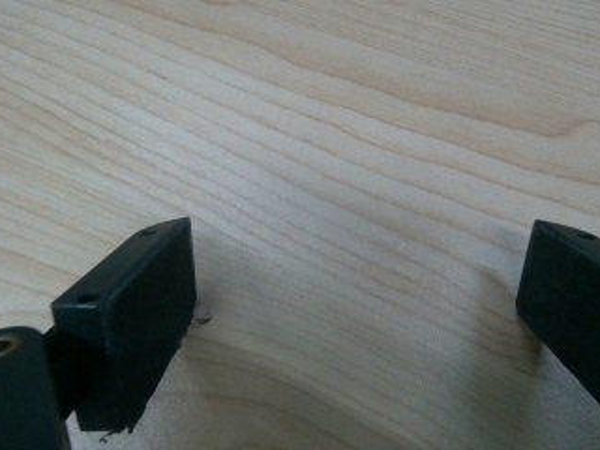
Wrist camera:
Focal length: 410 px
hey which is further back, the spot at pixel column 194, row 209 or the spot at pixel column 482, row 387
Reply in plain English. Farther: the spot at pixel column 194, row 209
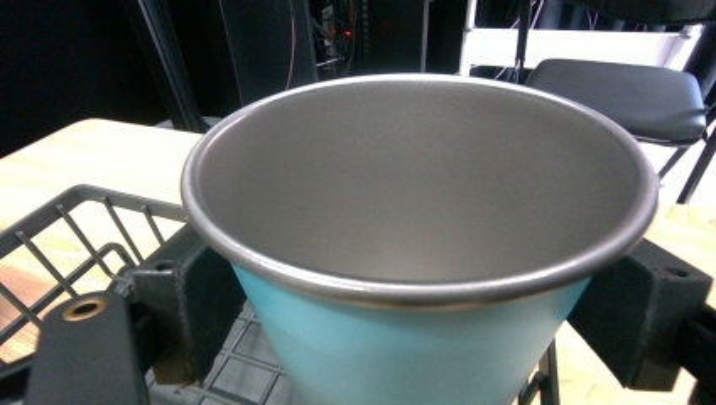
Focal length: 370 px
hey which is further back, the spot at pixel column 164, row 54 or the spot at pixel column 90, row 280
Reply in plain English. Farther: the spot at pixel column 164, row 54
